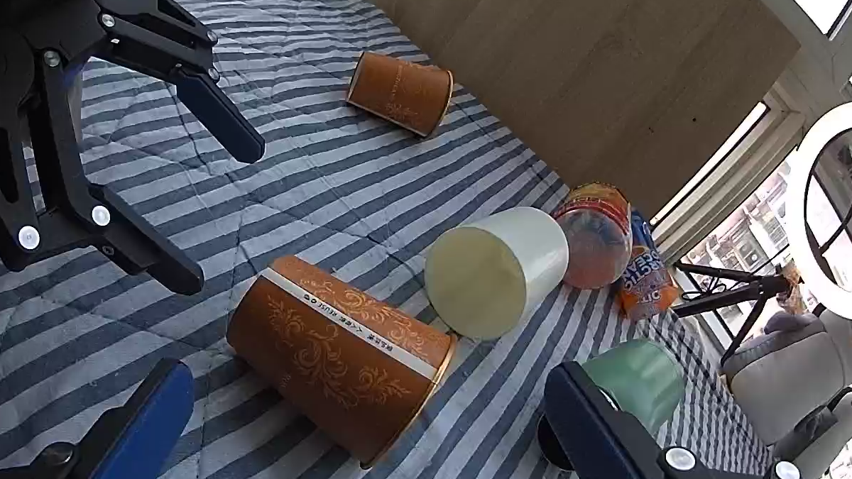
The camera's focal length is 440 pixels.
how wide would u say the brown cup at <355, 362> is 55 millimetres
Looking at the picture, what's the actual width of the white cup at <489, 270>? 66 millimetres
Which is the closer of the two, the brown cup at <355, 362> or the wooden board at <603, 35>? the brown cup
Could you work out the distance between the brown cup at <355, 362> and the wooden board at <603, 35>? 517 millimetres
